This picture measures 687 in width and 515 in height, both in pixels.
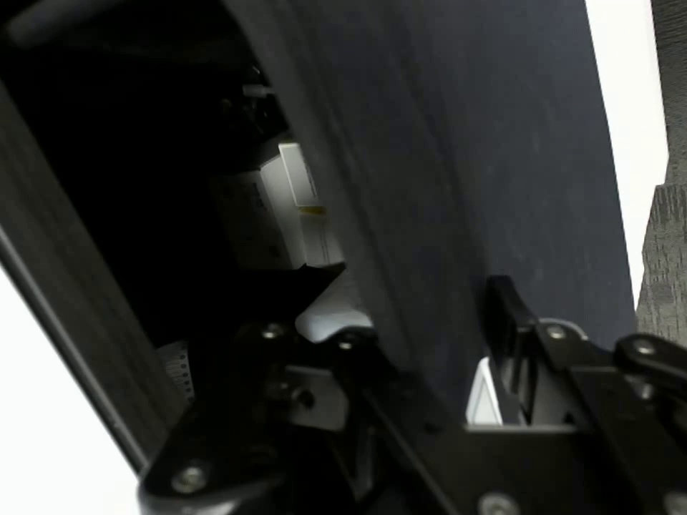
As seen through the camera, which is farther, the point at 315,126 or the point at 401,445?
the point at 315,126

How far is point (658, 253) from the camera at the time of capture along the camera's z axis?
51.42 inches

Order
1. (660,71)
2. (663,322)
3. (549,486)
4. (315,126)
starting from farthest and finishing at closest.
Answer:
1. (663,322)
2. (660,71)
3. (315,126)
4. (549,486)

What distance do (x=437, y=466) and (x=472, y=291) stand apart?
9.2 cm

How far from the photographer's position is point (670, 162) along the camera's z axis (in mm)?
1195

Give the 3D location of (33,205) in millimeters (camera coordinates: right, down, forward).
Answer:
(-65, -11, 115)

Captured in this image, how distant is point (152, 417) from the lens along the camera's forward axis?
0.133 m

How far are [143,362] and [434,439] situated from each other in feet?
0.260

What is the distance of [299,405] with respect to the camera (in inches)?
4.00

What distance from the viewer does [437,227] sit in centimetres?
14.9

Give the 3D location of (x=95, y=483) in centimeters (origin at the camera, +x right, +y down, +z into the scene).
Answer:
(-6.1, 5.6, 13.2)

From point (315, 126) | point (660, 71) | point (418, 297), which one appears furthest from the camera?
point (660, 71)

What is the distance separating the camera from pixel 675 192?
48.04 inches

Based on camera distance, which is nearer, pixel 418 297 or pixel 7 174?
pixel 7 174

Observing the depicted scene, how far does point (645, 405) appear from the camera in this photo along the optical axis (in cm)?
9.2

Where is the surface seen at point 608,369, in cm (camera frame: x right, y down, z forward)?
(5.4, 2.3, 10.4)

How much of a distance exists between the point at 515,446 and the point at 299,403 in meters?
0.041

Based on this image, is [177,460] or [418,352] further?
[418,352]

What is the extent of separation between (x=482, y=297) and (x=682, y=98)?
4.078ft

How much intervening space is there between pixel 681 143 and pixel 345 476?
4.417 ft

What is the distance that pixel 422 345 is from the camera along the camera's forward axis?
12.5cm

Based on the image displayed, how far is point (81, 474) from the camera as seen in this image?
0.130m

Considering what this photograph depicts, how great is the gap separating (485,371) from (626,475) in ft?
0.276
